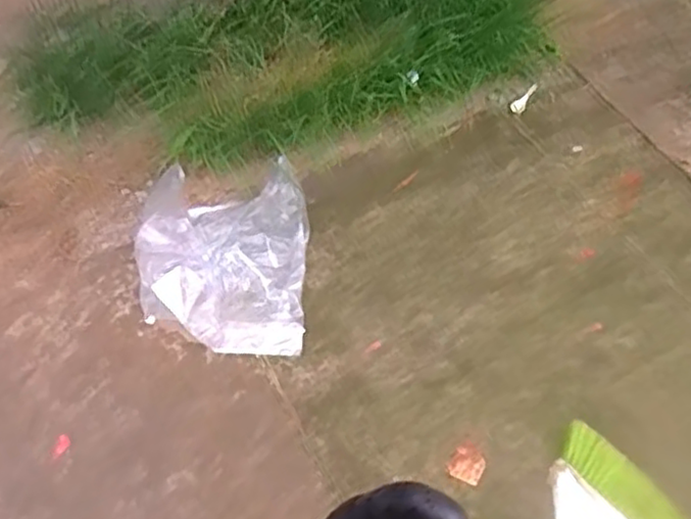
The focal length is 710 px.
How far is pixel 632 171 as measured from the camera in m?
1.684

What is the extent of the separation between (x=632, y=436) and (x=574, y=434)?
13.3 centimetres

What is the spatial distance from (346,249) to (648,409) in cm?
66.6

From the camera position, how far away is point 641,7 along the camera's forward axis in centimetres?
200.9

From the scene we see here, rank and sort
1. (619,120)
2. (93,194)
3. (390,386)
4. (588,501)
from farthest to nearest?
(619,120) → (93,194) → (390,386) → (588,501)

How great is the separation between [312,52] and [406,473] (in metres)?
1.020

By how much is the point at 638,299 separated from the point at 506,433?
43.3 cm

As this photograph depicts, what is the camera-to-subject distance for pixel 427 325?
141.8cm

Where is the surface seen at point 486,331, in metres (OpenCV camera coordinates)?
(0.281, 0.143, 1.411)

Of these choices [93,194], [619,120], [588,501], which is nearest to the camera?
[588,501]

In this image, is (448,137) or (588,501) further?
(448,137)

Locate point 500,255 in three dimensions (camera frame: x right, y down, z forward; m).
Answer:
(0.333, -0.008, 1.520)

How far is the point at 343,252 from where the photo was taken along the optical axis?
4.914ft

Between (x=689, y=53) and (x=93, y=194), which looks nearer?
(x=93, y=194)

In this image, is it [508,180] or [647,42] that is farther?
[647,42]

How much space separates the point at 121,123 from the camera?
1620 mm

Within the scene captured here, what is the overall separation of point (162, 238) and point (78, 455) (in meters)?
0.441

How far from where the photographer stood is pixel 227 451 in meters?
1.238

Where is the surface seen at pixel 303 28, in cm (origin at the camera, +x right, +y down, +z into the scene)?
(-10.2, -56.2, 172.1)

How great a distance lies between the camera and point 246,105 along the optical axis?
5.205 feet

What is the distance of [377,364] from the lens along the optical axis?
135.9 centimetres

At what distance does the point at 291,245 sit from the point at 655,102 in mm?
1026

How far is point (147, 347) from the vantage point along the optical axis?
135.4 cm
